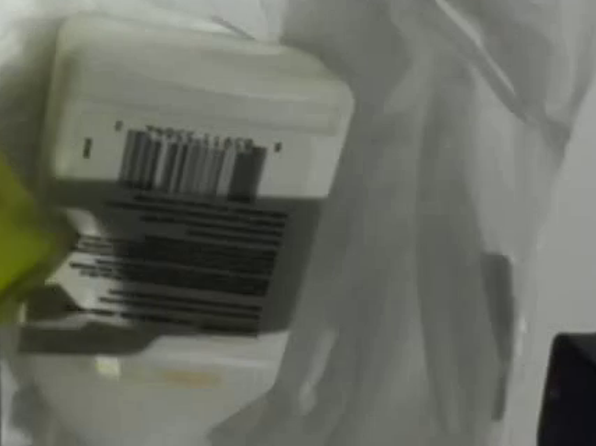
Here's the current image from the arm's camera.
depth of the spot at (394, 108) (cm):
21.9
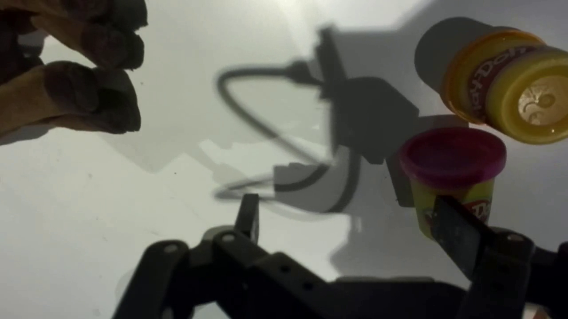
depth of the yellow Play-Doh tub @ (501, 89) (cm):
13.1
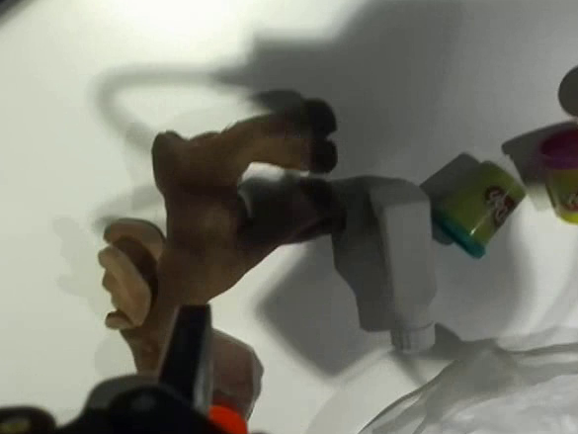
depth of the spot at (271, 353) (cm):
56.0
